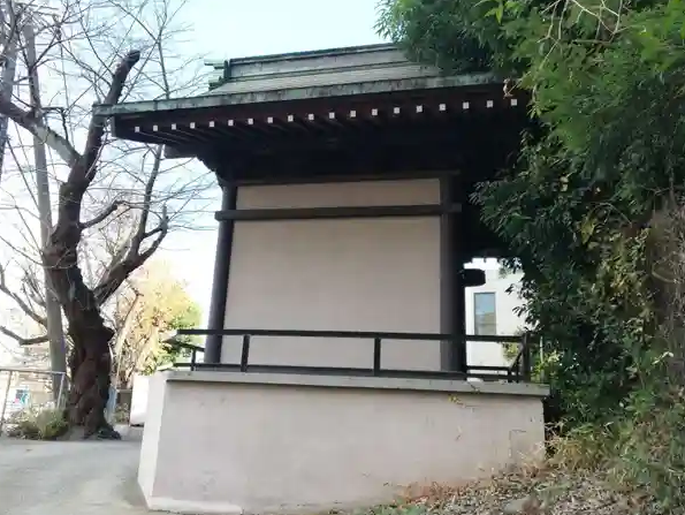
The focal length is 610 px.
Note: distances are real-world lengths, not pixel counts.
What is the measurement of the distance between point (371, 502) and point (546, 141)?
305 centimetres

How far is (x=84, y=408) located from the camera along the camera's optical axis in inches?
352

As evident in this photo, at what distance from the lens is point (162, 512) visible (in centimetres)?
477

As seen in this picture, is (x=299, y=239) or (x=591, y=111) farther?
(x=299, y=239)

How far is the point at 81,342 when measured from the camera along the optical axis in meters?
8.79

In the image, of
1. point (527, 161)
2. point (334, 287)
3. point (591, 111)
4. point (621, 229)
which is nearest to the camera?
point (591, 111)

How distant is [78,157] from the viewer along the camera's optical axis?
27.2 ft

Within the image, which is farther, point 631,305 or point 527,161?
point 527,161

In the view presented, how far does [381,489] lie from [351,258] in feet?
7.10

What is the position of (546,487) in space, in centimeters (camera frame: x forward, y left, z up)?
(389, -128, -144)

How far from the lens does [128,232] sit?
12890mm

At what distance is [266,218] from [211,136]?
992 millimetres

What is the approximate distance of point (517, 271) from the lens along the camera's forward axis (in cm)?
579

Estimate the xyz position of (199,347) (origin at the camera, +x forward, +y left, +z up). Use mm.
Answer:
(5976, 1411, -885)

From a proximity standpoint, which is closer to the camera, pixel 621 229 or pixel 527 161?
pixel 621 229

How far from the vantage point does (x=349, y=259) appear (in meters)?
5.91

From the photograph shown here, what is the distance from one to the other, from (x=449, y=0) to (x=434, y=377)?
11.5ft

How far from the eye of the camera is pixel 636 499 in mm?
3396

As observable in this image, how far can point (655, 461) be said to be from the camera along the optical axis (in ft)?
11.0

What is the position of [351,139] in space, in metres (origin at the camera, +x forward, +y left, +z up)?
(5.82, -0.09, 1.13)

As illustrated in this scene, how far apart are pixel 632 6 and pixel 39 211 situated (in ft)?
28.1

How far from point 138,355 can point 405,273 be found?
1320 cm

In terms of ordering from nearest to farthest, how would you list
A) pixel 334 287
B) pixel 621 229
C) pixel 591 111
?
pixel 591 111
pixel 621 229
pixel 334 287
